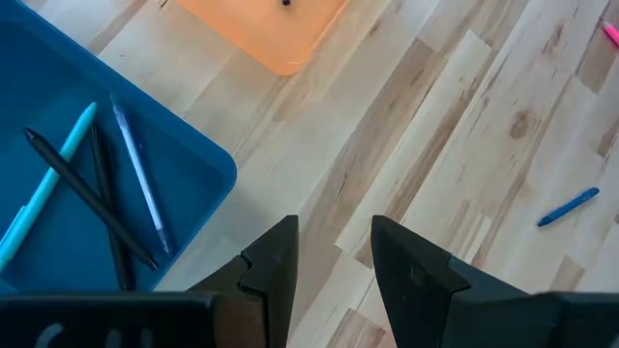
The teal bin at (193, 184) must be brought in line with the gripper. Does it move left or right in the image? right
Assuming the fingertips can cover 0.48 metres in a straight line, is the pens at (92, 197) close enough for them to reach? yes
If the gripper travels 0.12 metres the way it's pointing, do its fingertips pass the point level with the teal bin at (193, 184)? no
